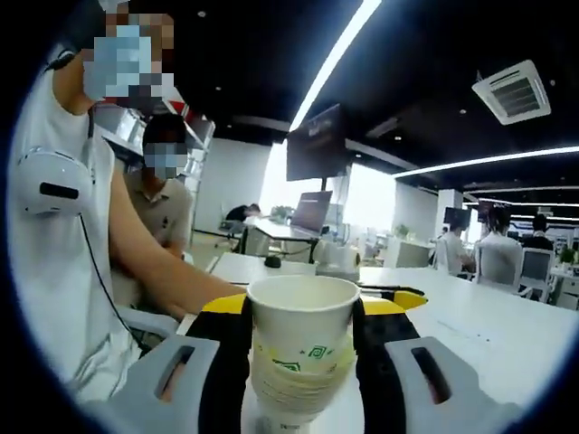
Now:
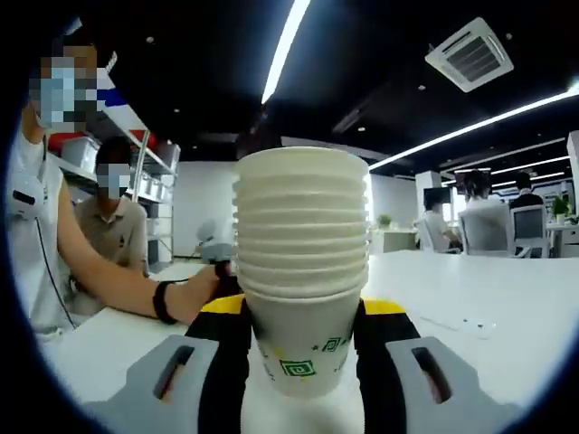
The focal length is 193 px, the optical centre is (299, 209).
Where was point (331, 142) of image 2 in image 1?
[365, 144]
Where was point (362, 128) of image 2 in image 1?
[398, 138]
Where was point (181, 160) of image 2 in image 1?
[214, 137]
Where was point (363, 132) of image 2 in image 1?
[398, 141]
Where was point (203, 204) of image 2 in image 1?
[228, 183]
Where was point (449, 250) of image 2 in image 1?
[461, 272]
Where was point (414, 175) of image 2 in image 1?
[438, 191]
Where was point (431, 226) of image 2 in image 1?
[450, 248]
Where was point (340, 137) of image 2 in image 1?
[374, 141]
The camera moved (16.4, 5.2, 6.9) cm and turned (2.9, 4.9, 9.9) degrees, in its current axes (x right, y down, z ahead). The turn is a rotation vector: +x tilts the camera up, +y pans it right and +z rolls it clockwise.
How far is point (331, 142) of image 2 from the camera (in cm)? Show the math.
In image 1: (365, 144)
Lens distortion: too large to triangulate
Depth: about 432.1 cm
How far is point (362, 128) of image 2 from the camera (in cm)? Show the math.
In image 1: (398, 138)
Lens distortion: too large to triangulate
Depth: about 353.1 cm
